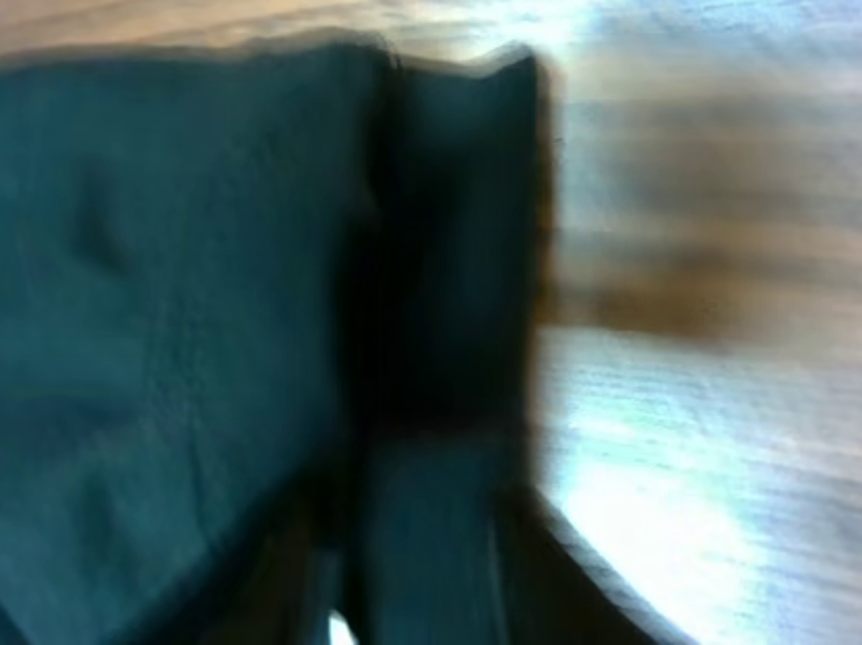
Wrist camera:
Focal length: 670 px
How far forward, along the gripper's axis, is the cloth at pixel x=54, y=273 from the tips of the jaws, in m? 0.062
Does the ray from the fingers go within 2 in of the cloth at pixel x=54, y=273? Nope.
